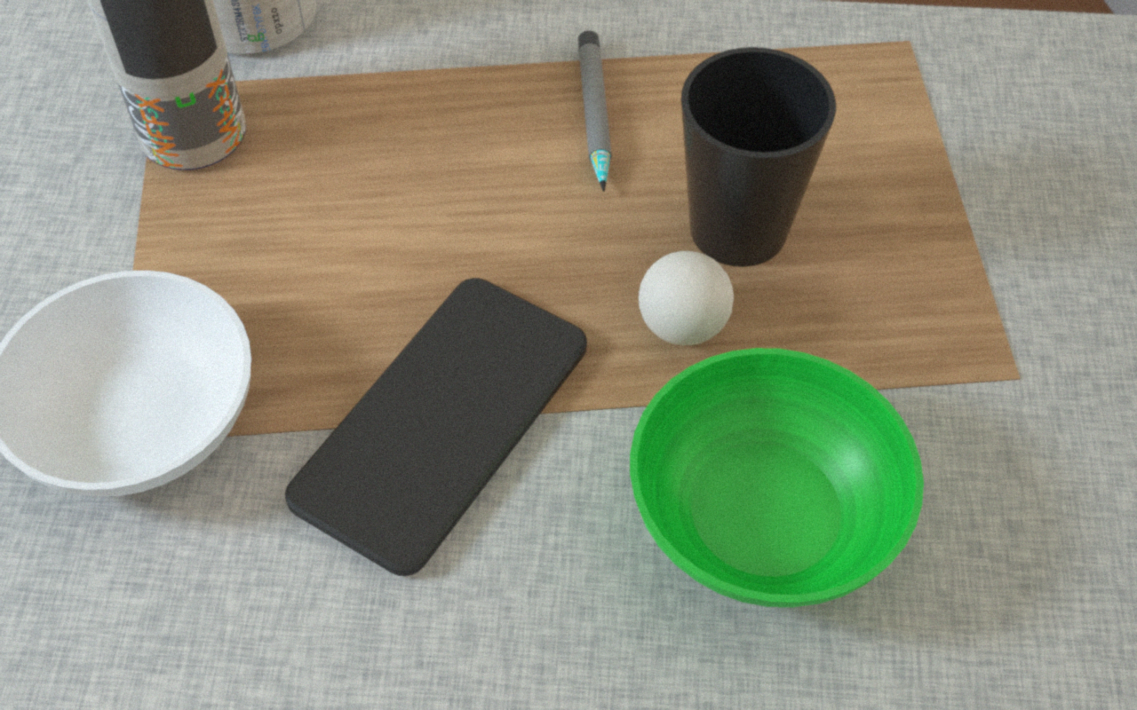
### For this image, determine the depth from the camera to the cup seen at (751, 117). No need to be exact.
Depth: 64 cm.

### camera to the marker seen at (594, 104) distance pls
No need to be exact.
70 cm or so.

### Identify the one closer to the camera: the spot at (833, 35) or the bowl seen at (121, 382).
That would be the bowl seen at (121, 382).

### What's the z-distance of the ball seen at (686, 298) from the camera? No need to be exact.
59 cm from the camera.

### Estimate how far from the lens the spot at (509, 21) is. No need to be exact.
Approximately 75 cm.

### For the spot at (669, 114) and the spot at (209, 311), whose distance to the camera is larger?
The spot at (669, 114) is further.

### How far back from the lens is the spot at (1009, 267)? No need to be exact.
It's 65 cm away.

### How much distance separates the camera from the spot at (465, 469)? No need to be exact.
Around 58 cm.

